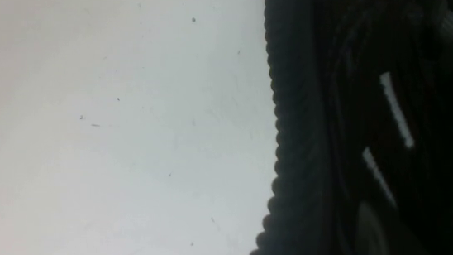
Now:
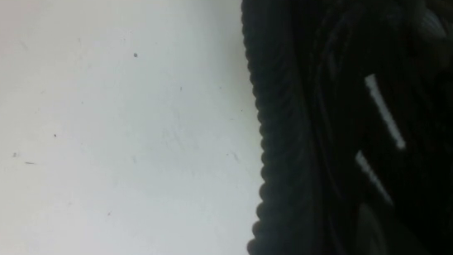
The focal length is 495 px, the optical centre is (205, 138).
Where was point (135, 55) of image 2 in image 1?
[193, 20]
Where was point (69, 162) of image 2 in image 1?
[131, 124]
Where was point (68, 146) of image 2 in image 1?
[130, 109]
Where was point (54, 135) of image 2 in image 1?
[117, 98]
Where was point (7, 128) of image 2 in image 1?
[73, 91]
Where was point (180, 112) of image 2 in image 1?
[237, 75]
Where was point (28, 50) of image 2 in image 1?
[91, 16]
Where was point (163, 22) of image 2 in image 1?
out of view
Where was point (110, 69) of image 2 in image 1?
[168, 33]
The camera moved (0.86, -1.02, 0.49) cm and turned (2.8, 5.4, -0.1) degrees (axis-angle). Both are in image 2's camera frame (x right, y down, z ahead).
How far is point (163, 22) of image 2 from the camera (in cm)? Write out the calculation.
In image 1: out of view, so can't triangulate
Depth by eye ~ 45.0 cm
